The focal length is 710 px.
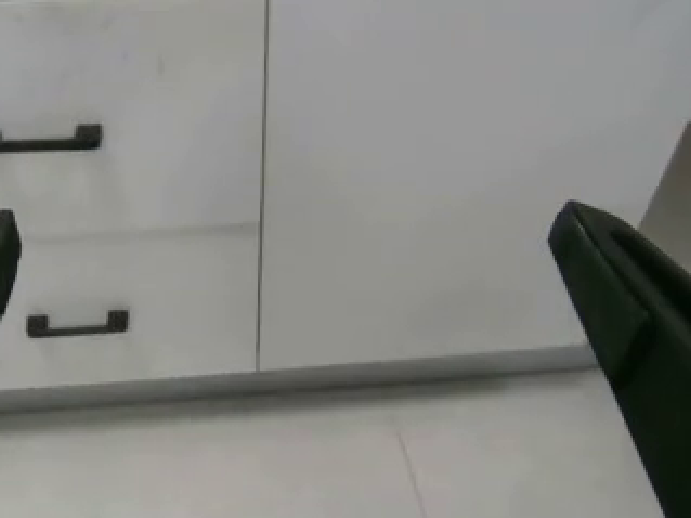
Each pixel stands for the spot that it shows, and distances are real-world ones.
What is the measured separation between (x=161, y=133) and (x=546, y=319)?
1.607ft

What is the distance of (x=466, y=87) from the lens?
0.624 metres

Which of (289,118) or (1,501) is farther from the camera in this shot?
(1,501)

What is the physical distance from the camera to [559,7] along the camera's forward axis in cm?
59.8

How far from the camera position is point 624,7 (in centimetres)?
61.3

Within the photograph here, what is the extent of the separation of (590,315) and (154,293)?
611 mm

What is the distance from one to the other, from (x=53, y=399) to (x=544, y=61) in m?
0.651

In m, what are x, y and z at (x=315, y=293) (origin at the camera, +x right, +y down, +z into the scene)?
(-0.034, 0.036, 0.739)

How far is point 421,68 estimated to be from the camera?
0.603 metres

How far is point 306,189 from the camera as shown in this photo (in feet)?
2.141

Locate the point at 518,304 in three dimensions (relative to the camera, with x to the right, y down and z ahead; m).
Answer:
(0.186, 0.051, 0.816)

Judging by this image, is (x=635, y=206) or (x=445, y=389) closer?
(x=635, y=206)

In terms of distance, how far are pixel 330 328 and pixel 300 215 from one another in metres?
0.159

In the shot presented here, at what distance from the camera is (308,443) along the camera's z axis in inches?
33.57

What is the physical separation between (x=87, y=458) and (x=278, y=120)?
471mm

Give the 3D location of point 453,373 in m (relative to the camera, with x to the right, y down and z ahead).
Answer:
(0.136, 0.150, 0.947)

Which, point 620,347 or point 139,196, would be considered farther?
point 139,196

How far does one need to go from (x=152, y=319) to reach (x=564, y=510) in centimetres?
50.7

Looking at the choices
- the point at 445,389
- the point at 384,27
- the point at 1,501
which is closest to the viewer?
the point at 384,27

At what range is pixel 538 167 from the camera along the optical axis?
0.697 m

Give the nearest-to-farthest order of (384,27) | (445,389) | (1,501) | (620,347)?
(620,347) < (384,27) < (1,501) < (445,389)

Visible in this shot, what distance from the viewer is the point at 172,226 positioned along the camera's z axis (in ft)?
2.117

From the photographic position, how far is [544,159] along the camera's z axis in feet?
2.275
